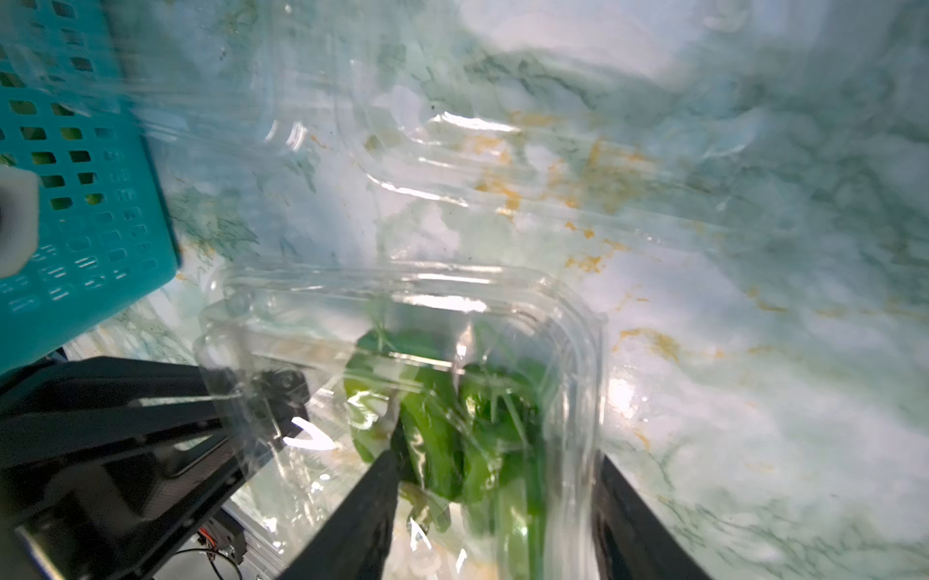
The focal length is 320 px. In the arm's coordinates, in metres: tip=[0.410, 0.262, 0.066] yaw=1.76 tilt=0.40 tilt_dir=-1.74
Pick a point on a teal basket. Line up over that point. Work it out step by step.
Teal basket: at (104, 258)
Where the gripper would land: (527, 369)
Offset right in the image: about -0.235 m
Offset up in the image: about 0.032 m
Image right, in the arm's axes = (cos(yaw), sin(yaw)) = (cos(1.76), sin(1.76)) = (-0.188, 0.982)
Image up, in the arm's axes = (-sin(yaw), cos(yaw)) = (-0.982, -0.188)
Move = offset right * image right + offset up * image up = -0.235 * (-0.188, 0.982) + 0.032 * (-0.982, -0.188) = (0.013, -0.237) m
New position = tip + move = (0.410, 0.262) + (0.013, -0.237) = (0.423, 0.025) m
Length of the move = sqrt(0.013^2 + (-0.237)^2) = 0.237 m
Lined up already (within 0.02 m)? 0.237 >= 0.02, so no
